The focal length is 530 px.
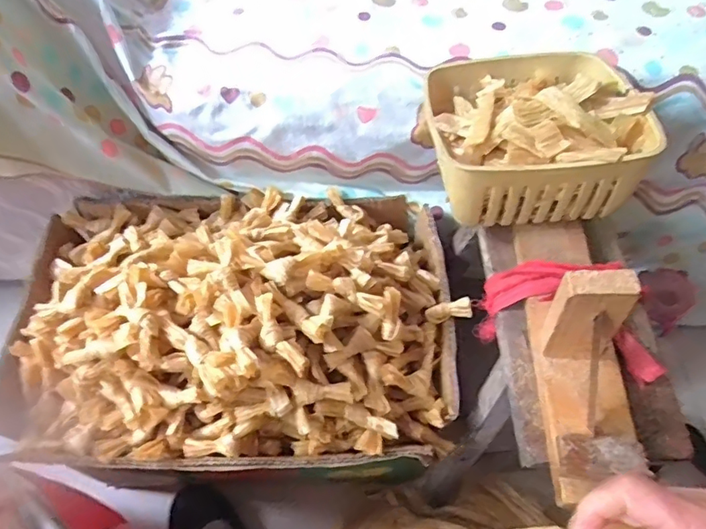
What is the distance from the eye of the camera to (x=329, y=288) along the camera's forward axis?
50.5 centimetres

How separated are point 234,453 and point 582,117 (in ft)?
1.409

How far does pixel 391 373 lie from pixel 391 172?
24.5cm

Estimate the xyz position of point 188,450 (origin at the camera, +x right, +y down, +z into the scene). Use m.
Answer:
(-0.154, 0.173, 0.490)

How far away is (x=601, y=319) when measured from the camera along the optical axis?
1.173 feet

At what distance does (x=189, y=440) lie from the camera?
0.494 meters

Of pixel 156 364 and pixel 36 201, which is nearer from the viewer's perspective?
pixel 156 364

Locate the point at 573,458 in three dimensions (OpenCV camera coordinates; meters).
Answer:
(0.153, 0.135, 0.366)

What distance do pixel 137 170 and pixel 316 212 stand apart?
0.694 feet

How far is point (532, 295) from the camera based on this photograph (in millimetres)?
445

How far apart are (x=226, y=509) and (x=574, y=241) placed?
1.775 feet

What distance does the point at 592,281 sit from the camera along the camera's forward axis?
33.8cm

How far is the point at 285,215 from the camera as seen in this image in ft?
1.994

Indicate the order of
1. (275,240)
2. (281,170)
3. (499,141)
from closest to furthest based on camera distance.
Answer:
(499,141) → (275,240) → (281,170)

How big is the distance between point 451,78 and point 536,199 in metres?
0.172

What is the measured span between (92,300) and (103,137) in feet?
0.582

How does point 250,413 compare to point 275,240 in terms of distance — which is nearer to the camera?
point 250,413

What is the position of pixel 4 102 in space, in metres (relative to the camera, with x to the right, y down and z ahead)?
(-0.352, -0.164, 0.529)

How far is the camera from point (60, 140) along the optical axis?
573mm

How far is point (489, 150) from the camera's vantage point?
458 millimetres

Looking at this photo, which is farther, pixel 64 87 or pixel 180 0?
pixel 180 0

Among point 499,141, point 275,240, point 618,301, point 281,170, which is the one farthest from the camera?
point 281,170

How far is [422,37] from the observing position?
583mm
